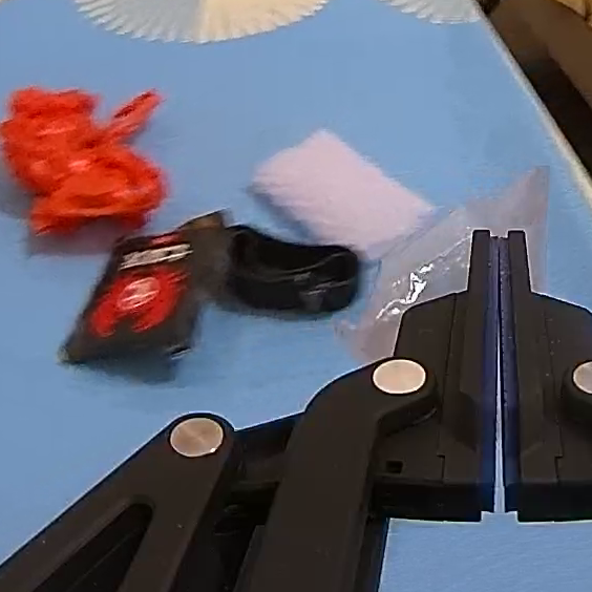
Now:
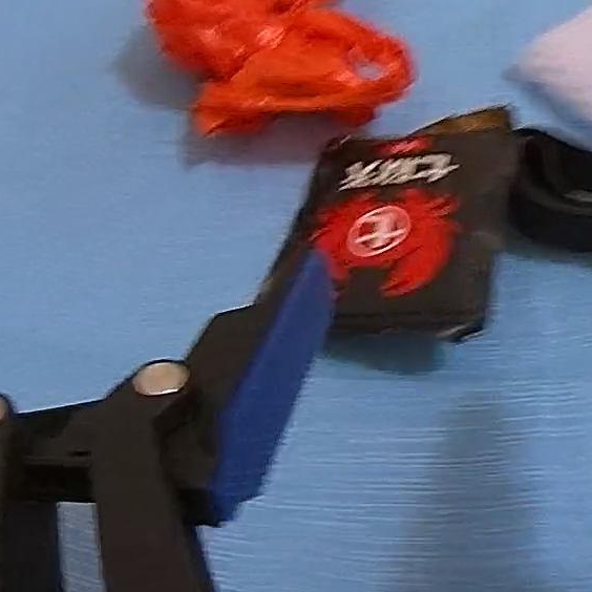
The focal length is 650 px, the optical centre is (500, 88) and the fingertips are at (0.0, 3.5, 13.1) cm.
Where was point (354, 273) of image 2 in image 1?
[120, 319]
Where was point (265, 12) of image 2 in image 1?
[77, 148]
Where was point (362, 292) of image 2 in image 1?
[122, 330]
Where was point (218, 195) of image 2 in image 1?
[47, 274]
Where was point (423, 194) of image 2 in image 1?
[167, 269]
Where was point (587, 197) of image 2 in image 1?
[268, 270]
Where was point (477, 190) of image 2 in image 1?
[199, 265]
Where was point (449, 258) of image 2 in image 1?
[174, 308]
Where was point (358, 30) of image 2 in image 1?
[135, 161]
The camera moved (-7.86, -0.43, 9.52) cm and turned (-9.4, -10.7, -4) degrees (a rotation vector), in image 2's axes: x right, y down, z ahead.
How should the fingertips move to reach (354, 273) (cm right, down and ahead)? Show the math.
Match in image 1: (120, 319)
Lens distortion: too large to triangulate
Estimated depth ~ 17.3 cm
Right of the camera ~ -4.1 cm
Down from the camera ~ 5.1 cm
Offset = (right, down, depth) - fingertips = (-4.1, 5.1, 17.3) - (0.0, 3.5, 13.1) = (-4.1, 1.6, 4.2) cm
Would closing now pinch that exact spot? no
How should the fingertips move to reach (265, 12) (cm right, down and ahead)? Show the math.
Match in image 1: (77, 148)
Lens distortion: too large to triangulate
Estimated depth ~ 22.8 cm
Right of the camera ~ -8.7 cm
Down from the camera ~ -2.8 cm
Offset = (right, down, depth) - fingertips = (-8.7, -2.8, 22.8) - (0.0, 3.5, 13.1) = (-8.7, -6.3, 9.7) cm
Would closing now pinch that exact spot? no
